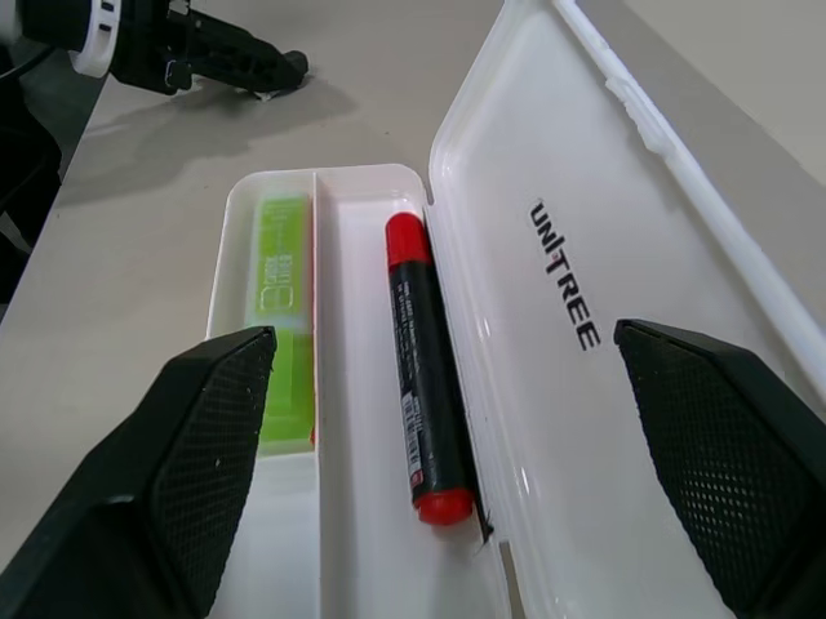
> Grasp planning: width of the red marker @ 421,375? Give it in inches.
0.7in
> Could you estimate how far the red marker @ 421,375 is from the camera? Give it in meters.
0.170m
